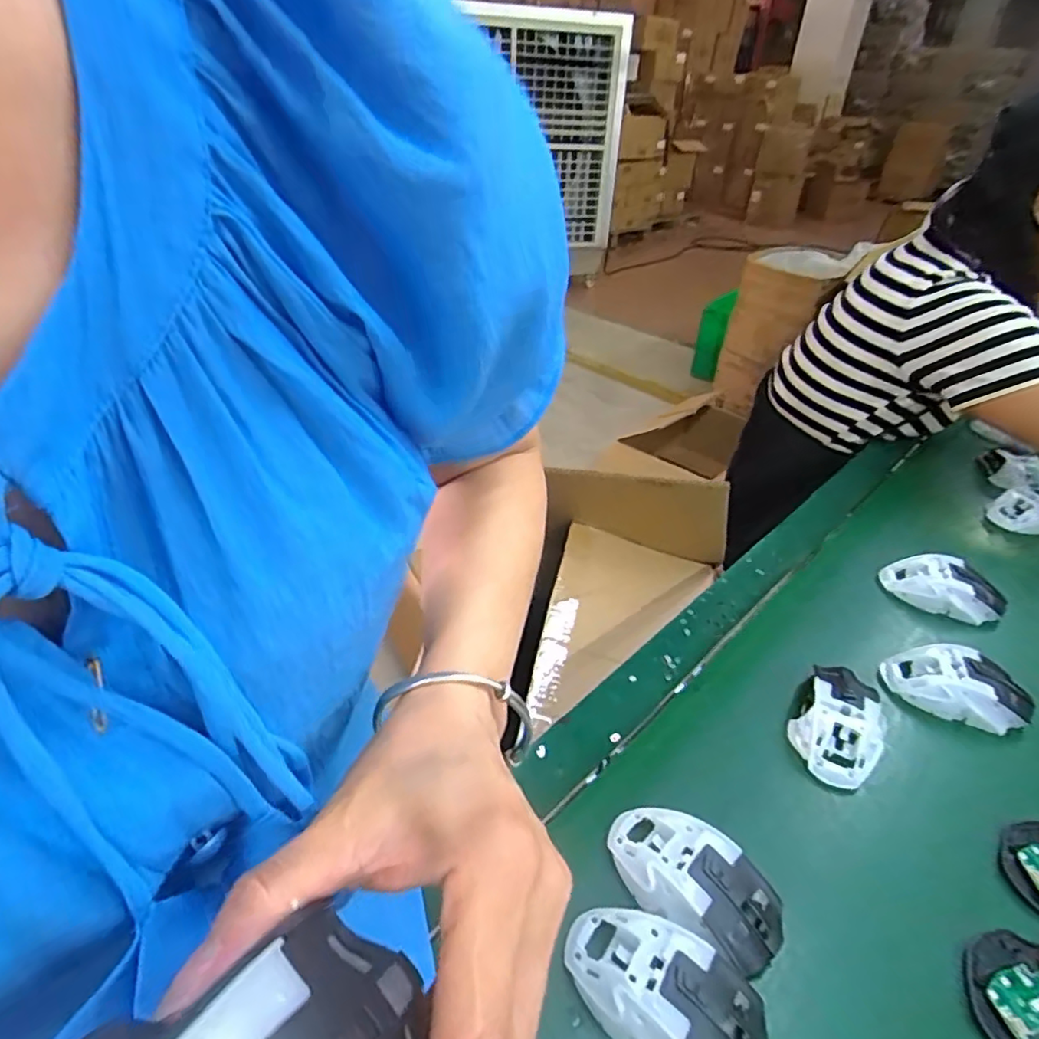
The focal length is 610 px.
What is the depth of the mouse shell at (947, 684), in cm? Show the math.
Edge pixels: (879, 664), (1033, 715)
Physical span ~ 14.3 cm
Span in the image = sqrt((1033 - 879)**2 + (715 - 664)**2) = 162 px
Depth = focal length * physical span / span in the image = 610 * 14.3 / 162 = 53.8 cm
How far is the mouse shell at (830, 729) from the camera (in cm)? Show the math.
Edge pixels: (837, 667), (837, 791)
Physical span ~ 10.3 cm
Span in the image = 791 - 667 = 124 px
Depth = focal length * physical span / span in the image = 610 * 10.3 / 124 = 50.7 cm
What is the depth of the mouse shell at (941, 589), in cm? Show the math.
Edge pixels: (879, 570), (1006, 606)
Physical span ~ 13.9 cm
Span in the image = sqrt((1006 - 879)**2 + (606 - 570)**2) = 132 px
Depth = focal length * physical span / span in the image = 610 * 13.9 / 132 = 64.2 cm
